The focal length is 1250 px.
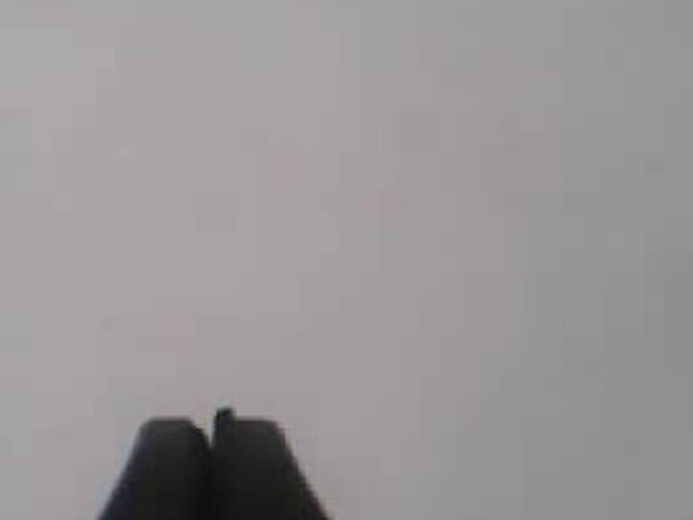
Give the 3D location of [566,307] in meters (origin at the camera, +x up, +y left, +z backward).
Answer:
(-0.011, -0.051, -0.303)

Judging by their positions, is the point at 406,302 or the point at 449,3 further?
the point at 449,3

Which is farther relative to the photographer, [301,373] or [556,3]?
[556,3]

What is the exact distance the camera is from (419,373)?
289 mm

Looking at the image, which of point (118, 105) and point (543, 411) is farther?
point (118, 105)

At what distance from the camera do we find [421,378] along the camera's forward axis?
0.944 feet

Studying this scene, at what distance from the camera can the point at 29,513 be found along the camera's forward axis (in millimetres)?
263

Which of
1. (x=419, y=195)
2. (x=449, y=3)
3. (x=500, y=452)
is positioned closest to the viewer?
(x=500, y=452)

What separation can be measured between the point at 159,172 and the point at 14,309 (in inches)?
2.33

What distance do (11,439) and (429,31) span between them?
180 mm

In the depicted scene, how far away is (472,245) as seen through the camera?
1.040 ft

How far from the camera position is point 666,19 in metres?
0.380

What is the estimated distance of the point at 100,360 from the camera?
291 millimetres

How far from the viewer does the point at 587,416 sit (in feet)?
0.921

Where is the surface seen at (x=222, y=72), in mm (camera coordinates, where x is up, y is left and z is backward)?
(56, 36, -368)

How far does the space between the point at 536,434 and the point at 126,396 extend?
0.296 ft

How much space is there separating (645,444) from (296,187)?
0.110 m

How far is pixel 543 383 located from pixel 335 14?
15.0 centimetres

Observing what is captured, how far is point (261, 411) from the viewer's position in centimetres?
28.2

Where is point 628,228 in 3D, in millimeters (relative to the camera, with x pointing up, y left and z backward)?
(8, -68, -321)

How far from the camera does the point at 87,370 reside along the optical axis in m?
0.290

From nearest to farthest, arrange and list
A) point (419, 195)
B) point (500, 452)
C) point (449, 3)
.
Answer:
point (500, 452)
point (419, 195)
point (449, 3)

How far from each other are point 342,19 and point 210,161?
0.245ft
